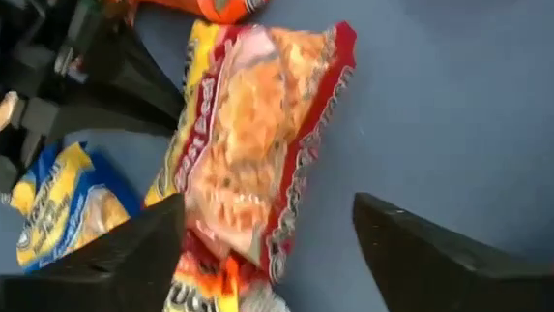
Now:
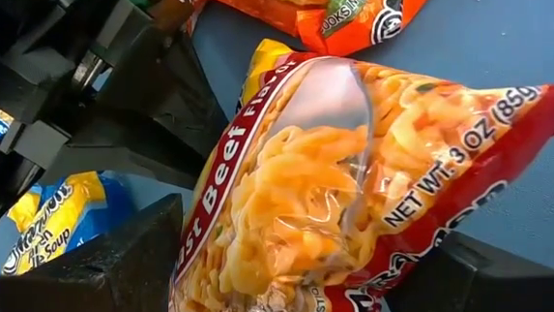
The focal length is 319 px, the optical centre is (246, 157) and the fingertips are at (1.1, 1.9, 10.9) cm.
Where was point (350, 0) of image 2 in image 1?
out of view
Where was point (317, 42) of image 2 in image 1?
[215, 15]
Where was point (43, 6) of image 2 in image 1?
[31, 17]
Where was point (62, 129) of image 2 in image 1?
[53, 101]
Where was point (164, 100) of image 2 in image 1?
[125, 68]
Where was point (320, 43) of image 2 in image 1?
[216, 15]
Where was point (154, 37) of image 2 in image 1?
[105, 26]
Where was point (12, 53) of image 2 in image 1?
[17, 50]
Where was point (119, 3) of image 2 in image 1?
[77, 8]
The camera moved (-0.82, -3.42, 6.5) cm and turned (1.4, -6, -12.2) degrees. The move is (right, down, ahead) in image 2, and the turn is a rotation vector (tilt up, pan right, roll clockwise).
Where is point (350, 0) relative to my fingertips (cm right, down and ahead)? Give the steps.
Same point in image 1: out of view, so can't triangulate
Depth by eye: about 10.5 cm
Right of the camera = (x - centre x) * depth / focal length = (350 - 246) * 10.5 / 319 = 3.4 cm
Down from the camera = (y - centre y) * depth / focal length = (0 - 157) * 10.5 / 319 = -5.2 cm
From the fingertips = (right, down, depth) - fingertips = (3.4, -5.2, 10.5) - (1.1, 1.9, 10.9) = (2.3, -7.1, -0.4) cm
If I closed now, would that point be between the fingertips? no
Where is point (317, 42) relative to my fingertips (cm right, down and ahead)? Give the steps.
Same point in image 1: (215, 15)
Lens distortion: small
Corrected for the turn = (215, 15) rotated by (-1.4, 6, 12.2) degrees = (278, 24)
Disparity in x = 278 - 317 = -39 px
Pixels from centre = 278 - 246 = 32 px
Depth = (focal length * move right - pixels from centre * move ahead) / disparity = (319 * (-0.82) - 32 * 6.5) / (-39) = (-261.58 - 208) / (-39) = -469.58 / (-39) = 12.0 cm
Right of the camera = (x - centre x) * depth / focal length = (317 - 246) * 12.0 / 319 = 2.7 cm
Down from the camera = (y - centre y) * depth / focal length = (42 - 157) * 12.0 / 319 = -4.3 cm
From the fingertips = (right, down, depth) - fingertips = (2.7, -4.3, 12.0) - (1.1, 1.9, 10.9) = (1.6, -6.2, 1.1) cm
If I closed now, would that point be between the fingertips? no
